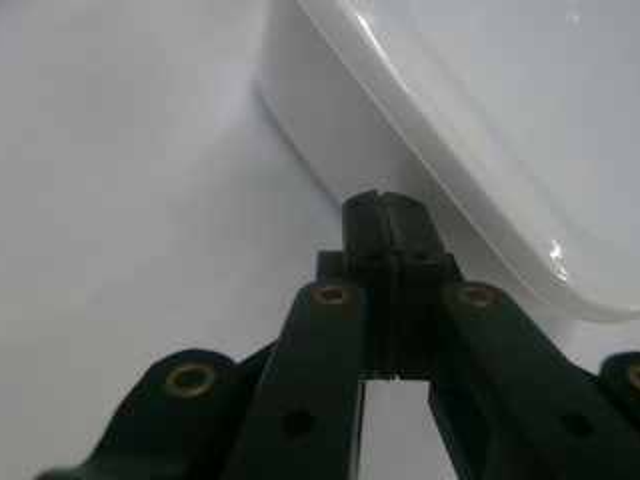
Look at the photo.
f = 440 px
(1) Using depth, how far is point (69, 447) from point (221, 27)? I need it in m. Tell me briefly.
Solution: ~0.129 m
(2) What's the camera's distance to point (69, 447)? I need it in m. Tell me briefly.
Solution: Around 0.106 m.
(3) how far away is point (81, 103) from the camera in this shot
I need it in m. Tell me briefly.
Solution: About 0.128 m.
(4) Depth ordering question: point (627, 359) in front of point (319, 247) relative to the camera? Return a boolean.
Solution: true
(5) Would point (511, 361) be farther from the viewpoint than point (221, 27)? Return a boolean.
Solution: false
(6) What is the true 3D distance from point (319, 247) to point (627, 359)? I need it in m. Tell me briefly.
Solution: About 0.090 m, straight-line.
(7) How much distance separates the camera from point (99, 317)? I need it in m. Tell me briefly.
Solution: I'd estimate 0.115 m.
